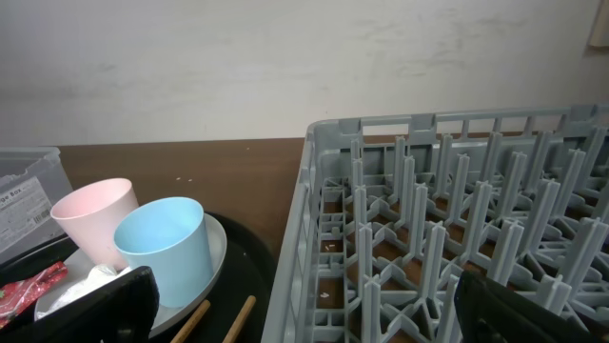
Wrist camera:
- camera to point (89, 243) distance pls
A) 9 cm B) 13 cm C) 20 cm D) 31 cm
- D
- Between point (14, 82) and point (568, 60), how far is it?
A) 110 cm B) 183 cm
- A
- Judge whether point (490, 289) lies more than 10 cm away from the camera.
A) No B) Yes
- A
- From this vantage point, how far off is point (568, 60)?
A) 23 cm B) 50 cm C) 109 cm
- B
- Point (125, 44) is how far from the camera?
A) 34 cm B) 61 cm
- B
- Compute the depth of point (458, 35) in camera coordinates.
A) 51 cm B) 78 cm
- A
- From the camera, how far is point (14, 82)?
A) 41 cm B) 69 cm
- B
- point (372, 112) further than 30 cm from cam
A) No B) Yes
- B
